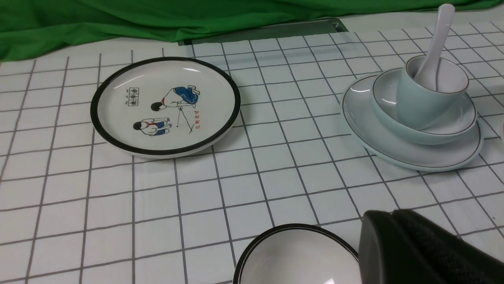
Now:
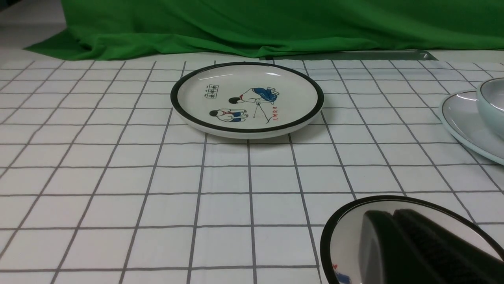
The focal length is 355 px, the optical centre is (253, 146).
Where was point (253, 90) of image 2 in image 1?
[174, 90]
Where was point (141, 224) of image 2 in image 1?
[85, 264]
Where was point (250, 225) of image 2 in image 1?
[181, 249]
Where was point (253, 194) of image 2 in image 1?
[182, 215]
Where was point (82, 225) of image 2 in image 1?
[30, 273]
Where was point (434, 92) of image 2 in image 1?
[341, 74]
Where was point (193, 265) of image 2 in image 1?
out of view
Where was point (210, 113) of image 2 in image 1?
[134, 126]
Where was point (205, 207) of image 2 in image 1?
[140, 237]
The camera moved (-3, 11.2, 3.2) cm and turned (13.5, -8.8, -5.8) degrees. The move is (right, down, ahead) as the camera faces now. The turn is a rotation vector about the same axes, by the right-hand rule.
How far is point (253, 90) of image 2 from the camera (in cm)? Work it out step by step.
In image 1: (174, 90)
Lens distortion: small
With the camera's turn undone = (174, 90) rotated by (-13.5, 8.8, 5.8) degrees = (232, 170)
Disparity in y = 170 - 90 = 80 px
Pixels from centre = 170 - 146 = 24 px
Depth = (focal length · move down - pixels from centre · move ahead) / disparity = (355 · 11.2 - 24 · 3.2) / 80 = (3976 - 76.8) / 80 = 3899.2 / 80 = 48.7 cm
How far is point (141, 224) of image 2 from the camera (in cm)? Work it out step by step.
In image 1: (85, 264)
Lens distortion: small
With the camera's turn undone = (85, 264) rotated by (-13.5, 8.8, 5.8) degrees = (119, 339)
Disparity in y = 339 - 224 = 115 px
Pixels from centre = 339 - 146 = 193 px
Depth = (focal length · move down - pixels from centre · move ahead) / disparity = (355 · 11.2 - 193 · 3.2) / 115 = (3976 - 617.6) / 115 = 3358.4 / 115 = 29.2 cm
